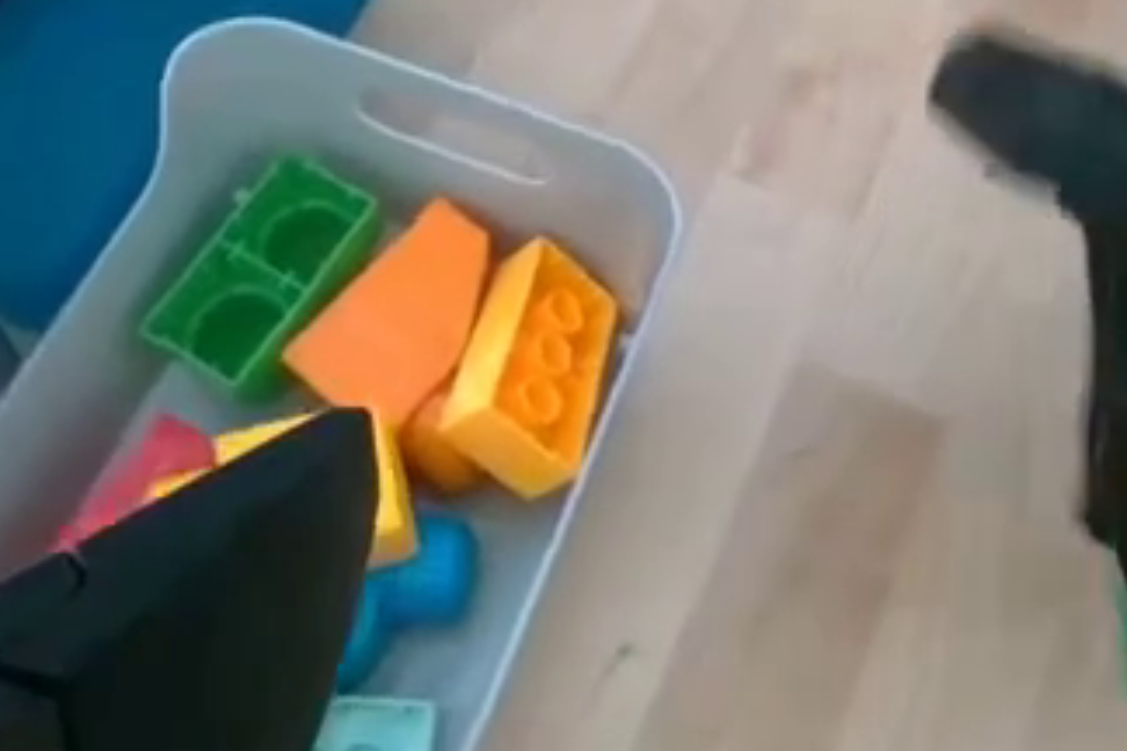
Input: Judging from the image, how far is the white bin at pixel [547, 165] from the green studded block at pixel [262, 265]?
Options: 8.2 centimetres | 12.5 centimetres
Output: 8.2 centimetres
